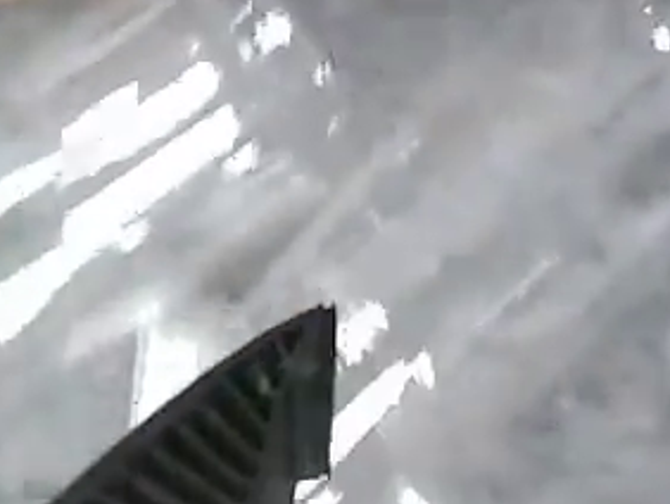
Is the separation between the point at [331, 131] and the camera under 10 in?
yes
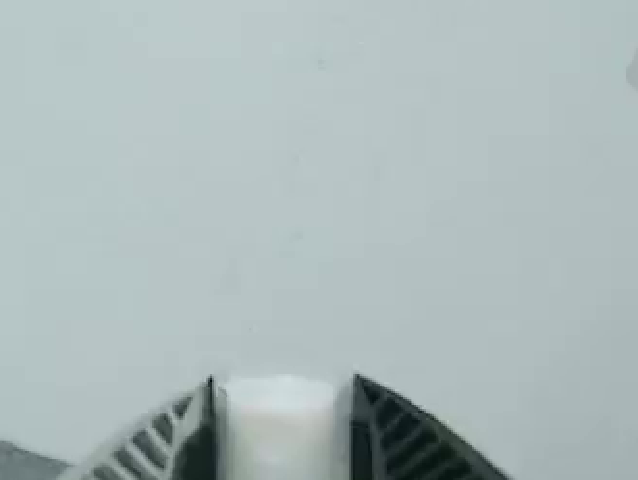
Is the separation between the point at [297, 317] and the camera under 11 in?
no
